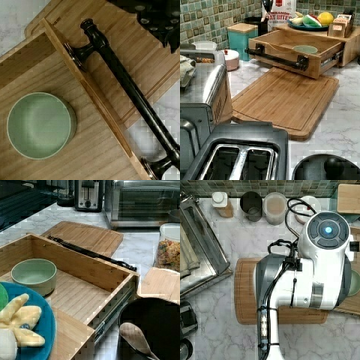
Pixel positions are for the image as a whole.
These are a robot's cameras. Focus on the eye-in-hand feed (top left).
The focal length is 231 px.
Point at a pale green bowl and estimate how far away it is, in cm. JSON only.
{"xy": [40, 125], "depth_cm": 43.9}
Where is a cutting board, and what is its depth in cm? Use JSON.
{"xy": [141, 41], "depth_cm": 45.8}
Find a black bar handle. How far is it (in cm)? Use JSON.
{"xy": [130, 93], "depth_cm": 37.7}
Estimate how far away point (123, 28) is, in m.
0.463
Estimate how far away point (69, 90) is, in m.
0.442
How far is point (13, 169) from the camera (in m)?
0.444
